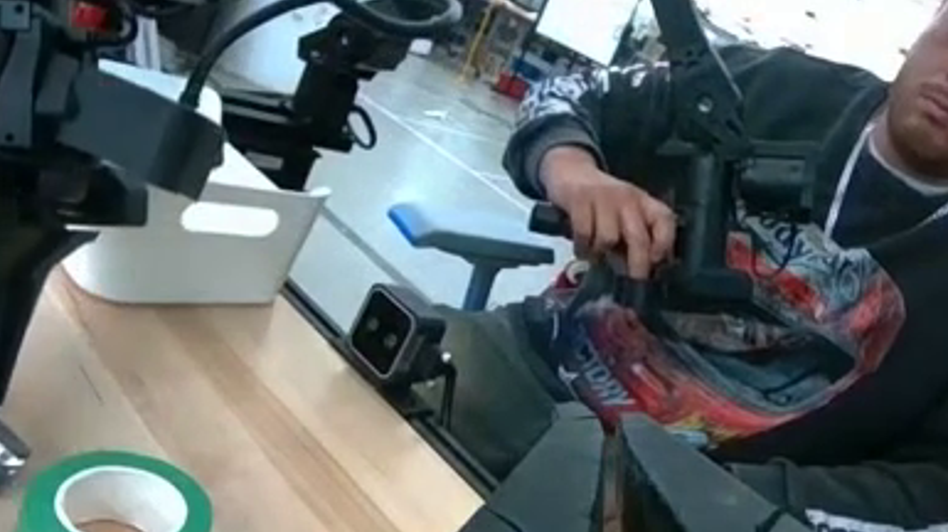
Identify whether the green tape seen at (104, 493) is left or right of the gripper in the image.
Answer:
left
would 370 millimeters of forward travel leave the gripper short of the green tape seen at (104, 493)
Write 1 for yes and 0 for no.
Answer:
0
